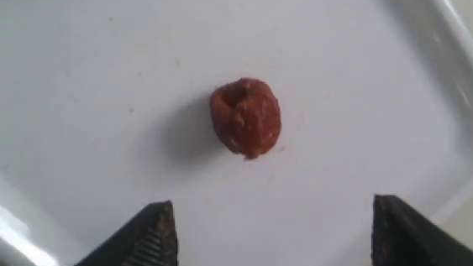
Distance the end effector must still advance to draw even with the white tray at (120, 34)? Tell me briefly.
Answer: 0.051m or so.
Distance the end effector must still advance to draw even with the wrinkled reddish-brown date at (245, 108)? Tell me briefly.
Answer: 0.034m or so.
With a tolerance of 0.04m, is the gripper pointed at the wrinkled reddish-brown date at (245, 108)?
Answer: Yes
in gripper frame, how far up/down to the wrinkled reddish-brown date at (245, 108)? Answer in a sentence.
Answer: The gripper should go 0.025m up.
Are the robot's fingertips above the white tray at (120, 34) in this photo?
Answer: No.
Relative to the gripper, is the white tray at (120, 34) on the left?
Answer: Yes
